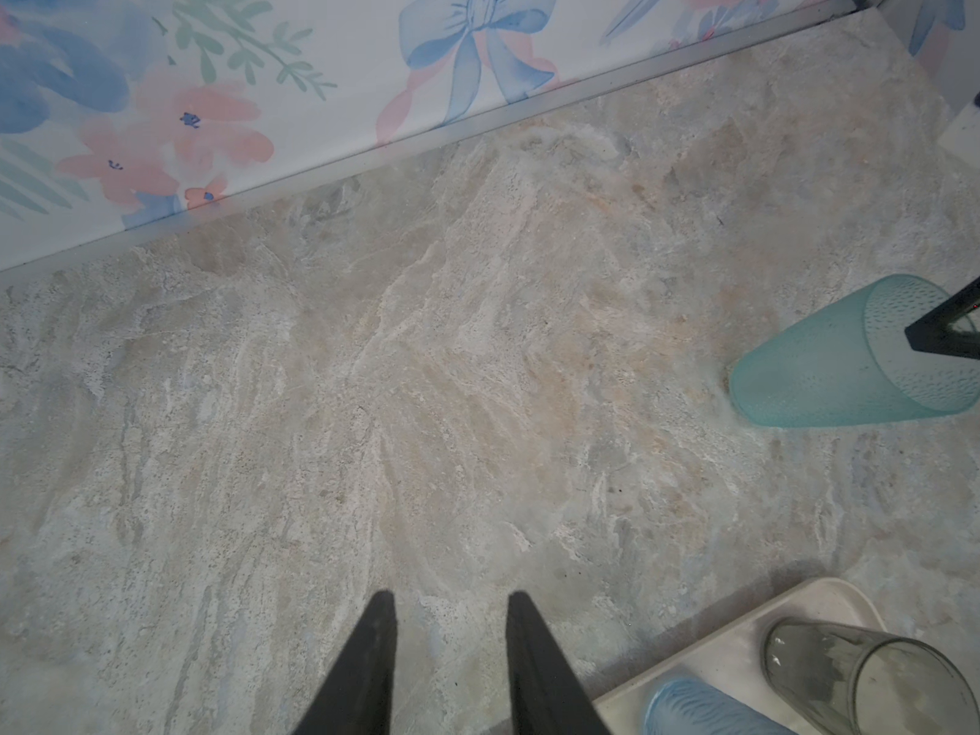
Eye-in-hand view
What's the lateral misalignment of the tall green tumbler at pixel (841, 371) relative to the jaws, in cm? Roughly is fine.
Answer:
right 24
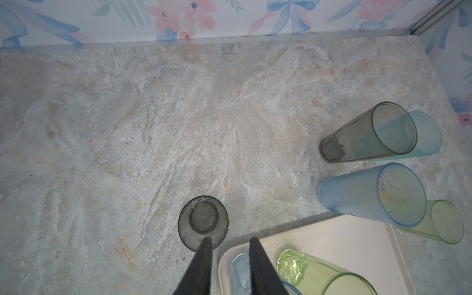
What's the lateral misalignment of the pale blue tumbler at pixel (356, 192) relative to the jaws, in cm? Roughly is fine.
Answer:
right 20
